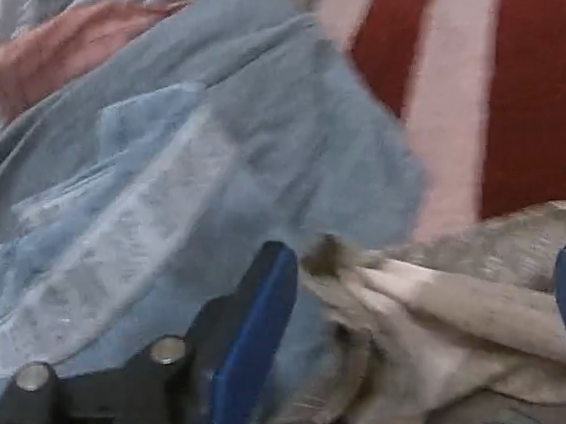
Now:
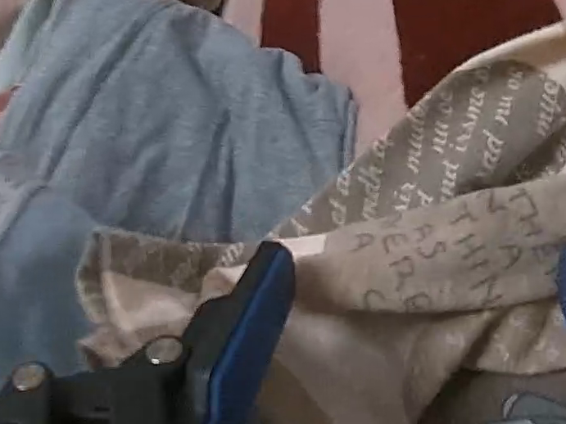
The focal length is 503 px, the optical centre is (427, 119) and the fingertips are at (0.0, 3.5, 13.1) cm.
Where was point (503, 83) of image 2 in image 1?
out of view
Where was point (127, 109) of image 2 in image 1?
[258, 97]
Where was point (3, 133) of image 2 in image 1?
[138, 53]
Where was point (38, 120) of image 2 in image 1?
[178, 62]
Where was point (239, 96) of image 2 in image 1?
[346, 133]
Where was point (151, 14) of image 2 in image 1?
[300, 27]
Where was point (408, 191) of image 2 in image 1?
[495, 263]
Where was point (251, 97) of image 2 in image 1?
[358, 140]
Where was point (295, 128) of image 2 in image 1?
[385, 180]
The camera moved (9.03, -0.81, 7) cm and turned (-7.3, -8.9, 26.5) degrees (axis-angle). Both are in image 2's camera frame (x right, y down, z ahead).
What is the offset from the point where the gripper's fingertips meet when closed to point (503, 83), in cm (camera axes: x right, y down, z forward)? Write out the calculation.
In image 1: out of view, so can't triangulate
Estimated depth ~ 14.5 cm
Right of the camera = (x - centre x) * depth / focal length = (503 - 427) * 14.5 / 503 = 2.2 cm
Down from the camera = (y - centre y) * depth / focal length = (83 - 119) * 14.5 / 503 = -1.0 cm
From the fingertips = (right, down, depth) - fingertips = (2.2, -1.0, 14.5) - (0.0, 3.5, 13.1) = (2.2, -4.5, 1.4) cm
Between the fingers? no
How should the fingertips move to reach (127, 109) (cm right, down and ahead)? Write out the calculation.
In image 1: (258, 97)
Lens distortion: too large to triangulate
Estimated depth ~ 21.6 cm
Right of the camera ~ -14.8 cm
Down from the camera ~ -0.5 cm
From the fingertips = (right, down, depth) - fingertips = (-14.8, -0.5, 21.6) - (0.0, 3.5, 13.1) = (-14.8, -4.0, 8.5) cm
Between the fingers? no
